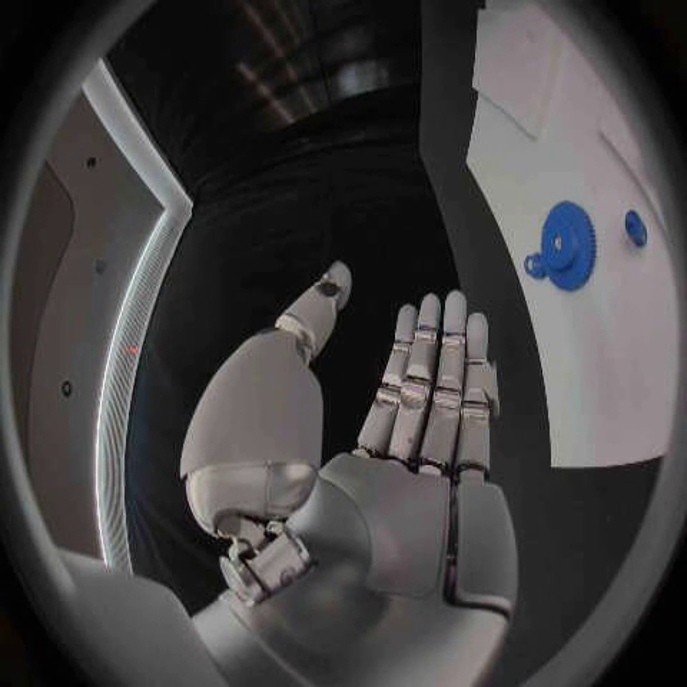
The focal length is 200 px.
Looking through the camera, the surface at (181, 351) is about 33.4 inches away.
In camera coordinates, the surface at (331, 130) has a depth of 36.4 inches.
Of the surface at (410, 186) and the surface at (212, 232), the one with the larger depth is the surface at (212, 232).
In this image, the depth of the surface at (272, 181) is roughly 42.6 inches.
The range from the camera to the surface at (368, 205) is 32.4 inches.
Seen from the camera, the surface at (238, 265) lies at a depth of 36.1 inches.
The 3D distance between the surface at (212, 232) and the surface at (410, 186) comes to 50.9 inches.
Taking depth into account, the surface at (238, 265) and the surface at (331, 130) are 34.2 inches apart.
